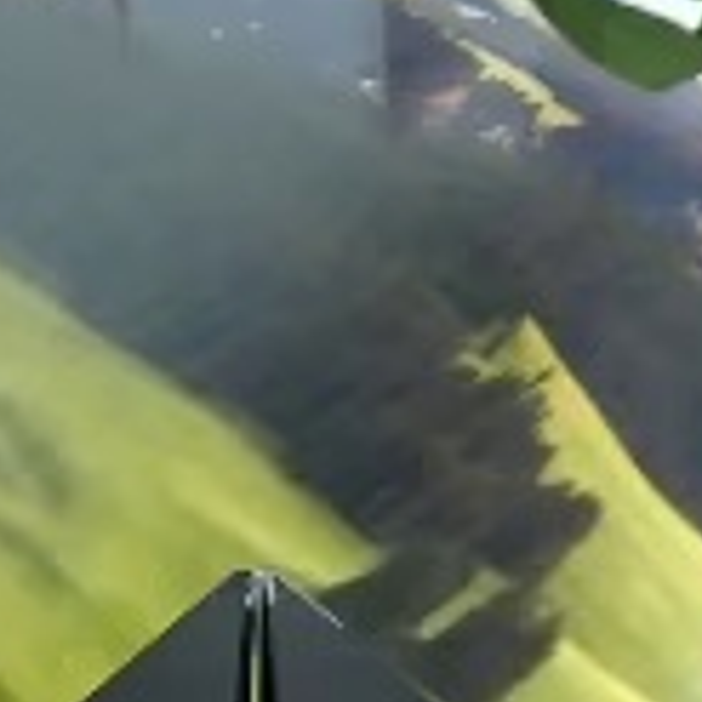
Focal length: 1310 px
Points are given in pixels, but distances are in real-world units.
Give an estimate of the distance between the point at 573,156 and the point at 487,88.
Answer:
Roughly 52 mm
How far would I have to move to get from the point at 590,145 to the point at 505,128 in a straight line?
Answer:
Roughly 37 mm
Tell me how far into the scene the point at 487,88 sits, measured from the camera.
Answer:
Roughly 589 mm
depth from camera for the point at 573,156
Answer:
Roughly 568 mm
